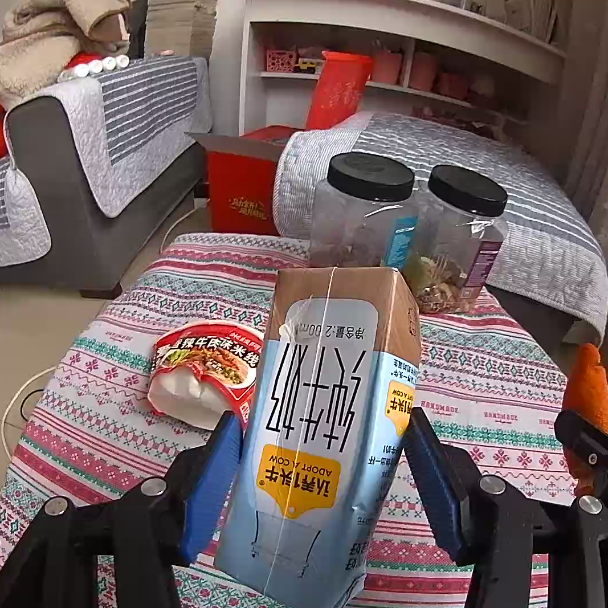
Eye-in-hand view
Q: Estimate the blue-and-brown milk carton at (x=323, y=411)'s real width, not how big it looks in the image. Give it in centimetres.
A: 5.0cm.
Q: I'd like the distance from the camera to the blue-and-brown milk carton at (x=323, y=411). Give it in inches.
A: 4.0in.
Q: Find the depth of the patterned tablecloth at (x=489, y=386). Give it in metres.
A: 0.356m.
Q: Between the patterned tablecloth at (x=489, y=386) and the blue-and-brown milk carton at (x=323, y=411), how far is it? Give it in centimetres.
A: 31.6cm.
